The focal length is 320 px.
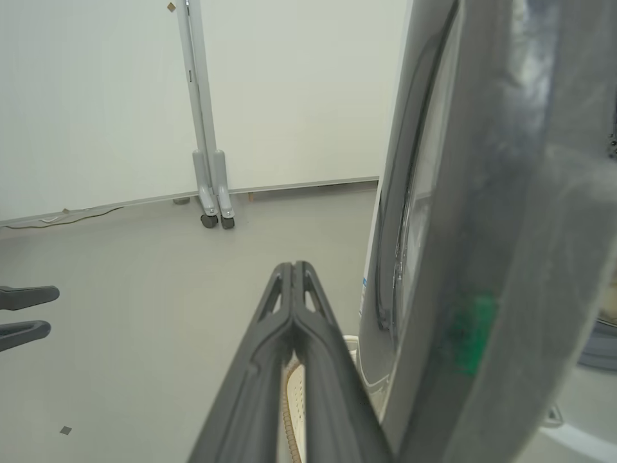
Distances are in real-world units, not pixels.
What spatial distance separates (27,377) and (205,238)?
1.842 ft

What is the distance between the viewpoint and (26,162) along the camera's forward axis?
3.158 feet

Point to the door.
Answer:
[496,193]

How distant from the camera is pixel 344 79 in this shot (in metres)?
1.09

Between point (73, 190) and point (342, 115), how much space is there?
3.267 feet

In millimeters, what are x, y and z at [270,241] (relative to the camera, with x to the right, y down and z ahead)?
(-127, 33, 1034)

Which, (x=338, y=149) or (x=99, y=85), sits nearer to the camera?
(x=99, y=85)

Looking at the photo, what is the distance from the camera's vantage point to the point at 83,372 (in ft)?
1.88

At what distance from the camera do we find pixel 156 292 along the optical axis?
78.0 centimetres

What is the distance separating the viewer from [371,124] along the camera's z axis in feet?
4.01

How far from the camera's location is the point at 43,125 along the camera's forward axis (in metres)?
0.93

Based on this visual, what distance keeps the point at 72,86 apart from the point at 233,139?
510mm

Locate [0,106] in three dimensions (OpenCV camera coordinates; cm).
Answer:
(-91.2, -37.1, 85.9)

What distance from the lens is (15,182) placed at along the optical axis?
3.206ft

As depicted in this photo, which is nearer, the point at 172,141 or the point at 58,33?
the point at 58,33

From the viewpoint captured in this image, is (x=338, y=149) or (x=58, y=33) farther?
(x=338, y=149)

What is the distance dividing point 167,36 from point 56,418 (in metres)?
0.99

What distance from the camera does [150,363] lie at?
1.996 feet
